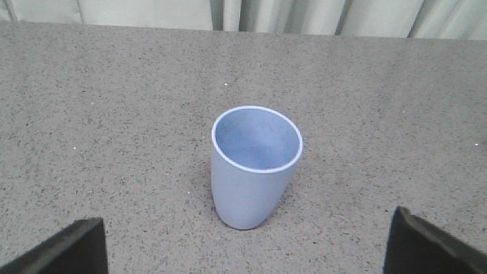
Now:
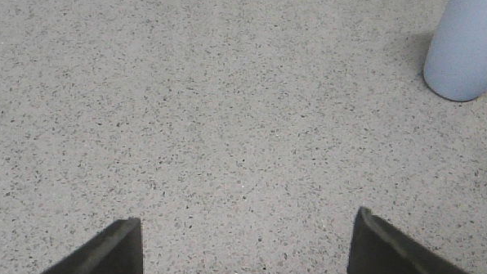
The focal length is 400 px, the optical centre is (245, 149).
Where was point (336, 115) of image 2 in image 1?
[343, 245]
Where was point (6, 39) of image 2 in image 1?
[77, 145]
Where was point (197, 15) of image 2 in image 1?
hidden
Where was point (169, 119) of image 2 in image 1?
[202, 232]
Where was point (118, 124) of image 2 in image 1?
[159, 233]
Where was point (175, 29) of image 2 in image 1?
hidden
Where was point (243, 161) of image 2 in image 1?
out of view
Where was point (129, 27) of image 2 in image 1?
[177, 144]
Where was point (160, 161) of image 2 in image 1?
[190, 272]
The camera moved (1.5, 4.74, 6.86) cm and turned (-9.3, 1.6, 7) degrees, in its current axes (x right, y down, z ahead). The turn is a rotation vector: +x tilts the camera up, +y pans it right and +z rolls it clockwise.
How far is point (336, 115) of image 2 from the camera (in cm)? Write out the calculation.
In image 1: (343, 245)
Lens distortion: small
With the camera's turn undone = (343, 245) rotated by (9.3, -1.6, -7) degrees = (336, 167)
Disparity in y = 167 - 115 = 52 px
Pixels from centre = 167 - 149 = 18 px
Depth = (focal length * move down - pixels from centre * move ahead) / disparity = (400 * 4.74 - 18 * 6.86) / 52 = (1896 - 123.48) / 52 = 1772.52 / 52 = 34.1 cm
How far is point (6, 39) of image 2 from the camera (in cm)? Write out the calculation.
In image 1: (77, 145)
Lens distortion: small
With the camera's turn undone = (77, 145) rotated by (9.3, -1.6, -7) degrees = (59, 101)
Disparity in y = 101 - 39 = 62 px
Pixels from centre = 101 - 149 = -48 px
Depth = (focal length * move down - pixels from centre * move ahead) / disparity = (400 * 4.74 - (-48) * 6.86) / 62 = (1896 - (-329.28)) / 62 = 2225.28 / 62 = 35.9 cm
